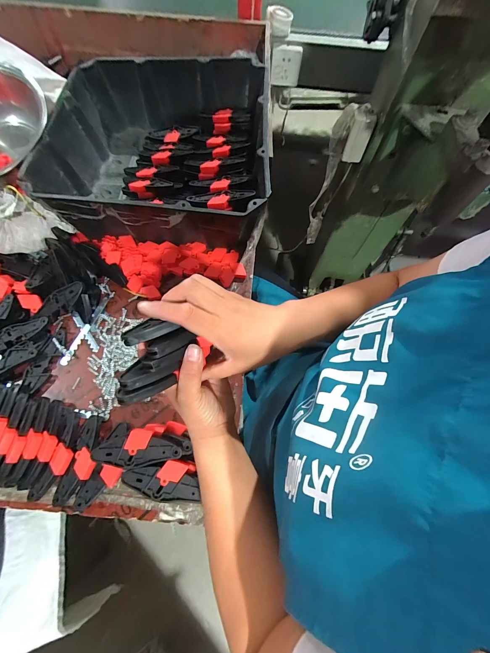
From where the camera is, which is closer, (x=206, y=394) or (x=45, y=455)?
(x=206, y=394)

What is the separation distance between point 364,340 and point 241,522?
212mm

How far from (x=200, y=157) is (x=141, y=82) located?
29.5 cm

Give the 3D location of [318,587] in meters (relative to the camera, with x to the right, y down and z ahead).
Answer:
(0.036, 0.128, 0.129)

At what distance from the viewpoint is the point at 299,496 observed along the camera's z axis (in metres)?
0.169

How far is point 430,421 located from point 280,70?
3.485ft

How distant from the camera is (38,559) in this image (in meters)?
0.567

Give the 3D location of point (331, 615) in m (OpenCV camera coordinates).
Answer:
(0.039, 0.129, 0.118)

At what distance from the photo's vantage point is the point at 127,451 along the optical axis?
0.379m

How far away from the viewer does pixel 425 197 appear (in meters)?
0.499

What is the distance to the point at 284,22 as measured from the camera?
2.507 ft

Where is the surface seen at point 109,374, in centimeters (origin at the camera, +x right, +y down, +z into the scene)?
(-24.1, 8.5, 47.0)

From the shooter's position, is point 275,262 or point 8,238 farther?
point 275,262

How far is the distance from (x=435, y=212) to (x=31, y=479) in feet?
2.594

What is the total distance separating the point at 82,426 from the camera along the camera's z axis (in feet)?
1.429

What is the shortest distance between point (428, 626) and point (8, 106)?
3.088ft

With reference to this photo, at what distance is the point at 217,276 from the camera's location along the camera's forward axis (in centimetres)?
56.2

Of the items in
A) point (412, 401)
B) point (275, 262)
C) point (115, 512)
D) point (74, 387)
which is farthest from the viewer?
point (275, 262)

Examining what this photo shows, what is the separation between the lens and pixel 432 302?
19.9 cm

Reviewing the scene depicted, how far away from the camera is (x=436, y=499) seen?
11.5cm

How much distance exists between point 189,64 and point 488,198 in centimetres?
71.2

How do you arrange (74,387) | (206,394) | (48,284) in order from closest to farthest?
(206,394), (74,387), (48,284)

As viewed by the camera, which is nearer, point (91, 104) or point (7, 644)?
point (7, 644)
